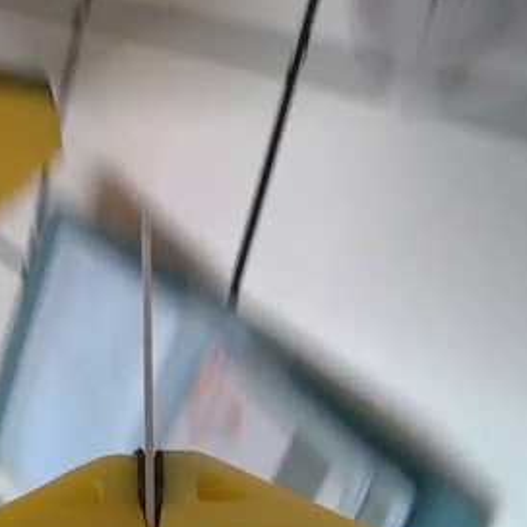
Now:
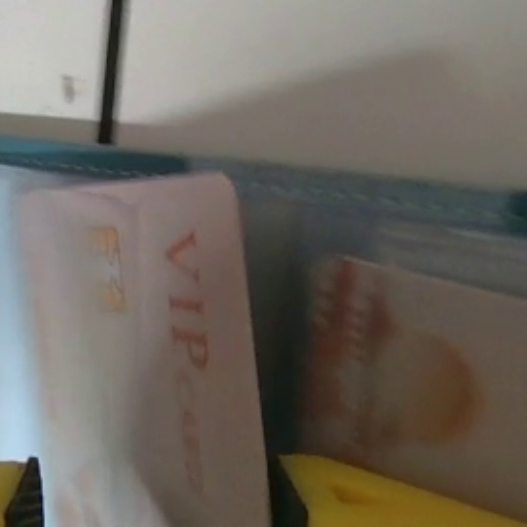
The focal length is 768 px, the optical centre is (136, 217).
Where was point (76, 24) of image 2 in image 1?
[219, 251]
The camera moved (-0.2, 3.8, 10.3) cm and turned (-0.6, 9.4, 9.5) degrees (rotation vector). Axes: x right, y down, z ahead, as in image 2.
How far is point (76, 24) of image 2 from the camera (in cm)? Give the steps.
Same point in image 1: (219, 251)
Lens distortion: small
With the camera's turn undone = (219, 251) rotated by (0.6, -9.4, -9.5) degrees = (97, 239)
Shift in y = 239 - 24 = 215 px
Pixels from centre = 239 - 217 = 22 px
Depth = (focal length * move down - pixels from centre * move ahead) / shift = (768 * 3.8 - 22 * 10.3) / 215 = (2918.4 - 226.6) / 215 = 2691.8 / 215 = 12.5 cm
